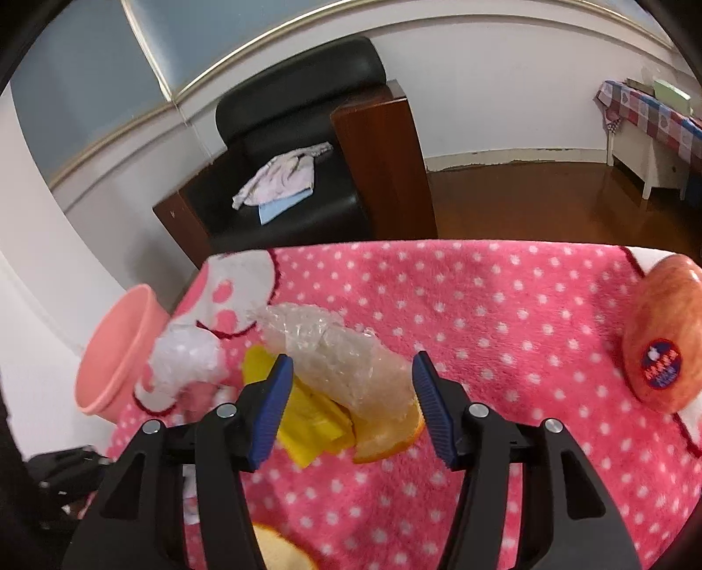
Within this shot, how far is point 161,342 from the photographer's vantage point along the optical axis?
0.164m

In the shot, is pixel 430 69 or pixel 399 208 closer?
pixel 399 208

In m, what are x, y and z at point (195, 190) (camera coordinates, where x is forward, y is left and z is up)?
(0.765, 0.534, 0.334)

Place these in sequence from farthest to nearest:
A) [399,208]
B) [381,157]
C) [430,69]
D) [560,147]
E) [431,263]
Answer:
[560,147], [430,69], [399,208], [381,157], [431,263]

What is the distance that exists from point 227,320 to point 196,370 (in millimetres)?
82

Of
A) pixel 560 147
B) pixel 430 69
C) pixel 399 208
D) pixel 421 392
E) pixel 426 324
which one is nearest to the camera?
pixel 421 392

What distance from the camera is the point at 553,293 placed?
140 millimetres

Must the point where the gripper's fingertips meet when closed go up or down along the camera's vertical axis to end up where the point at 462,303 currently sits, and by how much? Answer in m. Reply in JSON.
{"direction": "up", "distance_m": 0.027}

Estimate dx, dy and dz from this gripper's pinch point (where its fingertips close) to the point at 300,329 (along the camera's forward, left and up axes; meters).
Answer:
(0.000, 0.026, 0.017)

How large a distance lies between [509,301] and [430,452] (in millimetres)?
104

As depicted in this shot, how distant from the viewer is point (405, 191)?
25.04 inches

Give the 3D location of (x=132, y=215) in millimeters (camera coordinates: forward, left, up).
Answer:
(932, 1047, 351)

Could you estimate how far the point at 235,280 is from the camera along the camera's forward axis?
273 mm

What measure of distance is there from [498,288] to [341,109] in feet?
1.984

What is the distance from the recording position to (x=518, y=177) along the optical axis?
3.479 ft

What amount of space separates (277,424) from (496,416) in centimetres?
7.5

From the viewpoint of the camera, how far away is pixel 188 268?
128.2 centimetres

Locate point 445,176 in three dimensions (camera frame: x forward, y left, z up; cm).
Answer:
(124.6, -48.1, 58.0)

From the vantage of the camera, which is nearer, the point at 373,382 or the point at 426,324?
the point at 373,382

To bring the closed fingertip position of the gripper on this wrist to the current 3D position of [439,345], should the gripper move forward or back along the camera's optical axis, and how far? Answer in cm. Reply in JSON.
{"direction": "forward", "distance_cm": 2.6}

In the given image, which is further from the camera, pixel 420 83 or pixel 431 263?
pixel 420 83

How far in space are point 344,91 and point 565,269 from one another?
108.2 centimetres

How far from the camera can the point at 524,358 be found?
128 mm

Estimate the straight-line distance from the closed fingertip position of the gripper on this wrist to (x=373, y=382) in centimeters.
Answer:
1.7

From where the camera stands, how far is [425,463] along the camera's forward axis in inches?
4.48

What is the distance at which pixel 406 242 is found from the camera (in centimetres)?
21.0

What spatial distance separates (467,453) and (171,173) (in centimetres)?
161.5
